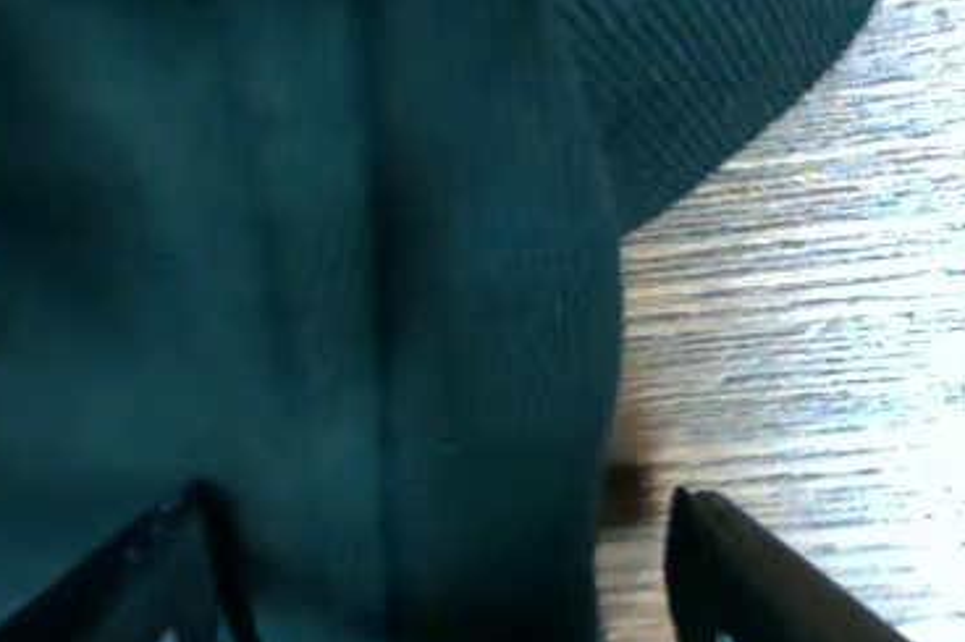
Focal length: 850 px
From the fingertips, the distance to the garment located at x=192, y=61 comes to 2.3 in.
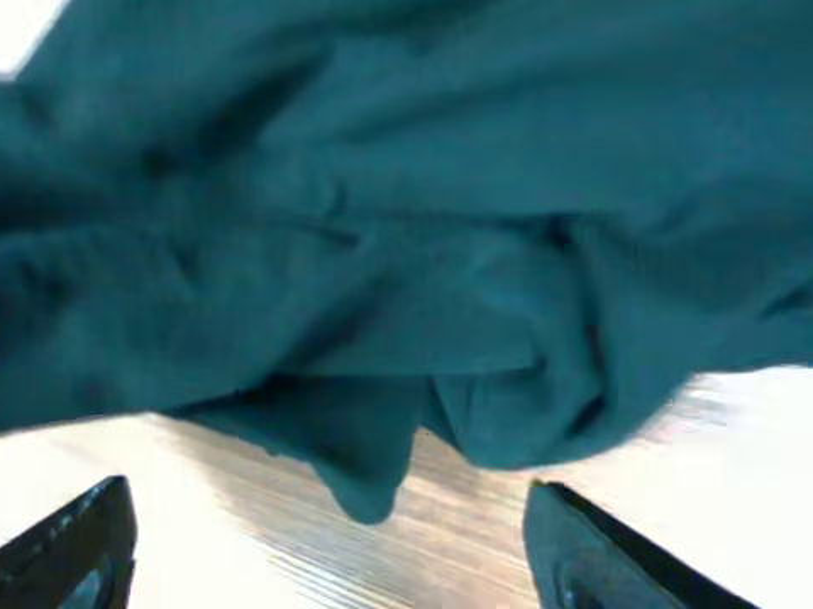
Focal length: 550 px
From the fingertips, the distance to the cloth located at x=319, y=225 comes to 5.2 in.
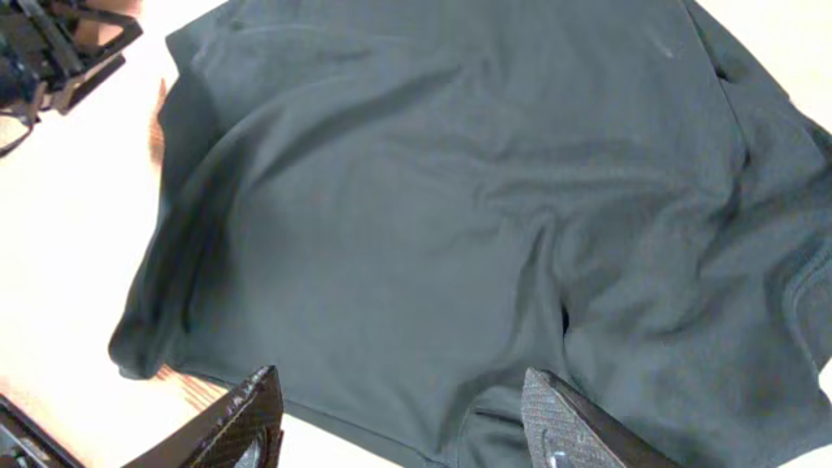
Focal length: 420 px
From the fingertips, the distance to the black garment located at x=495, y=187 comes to 9.1 in.
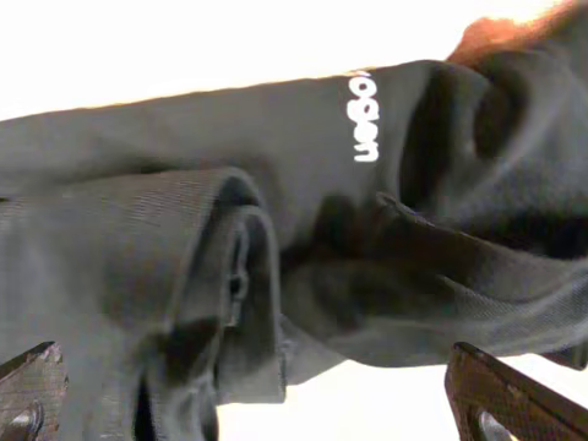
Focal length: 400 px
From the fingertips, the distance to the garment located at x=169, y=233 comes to 2.3 in.
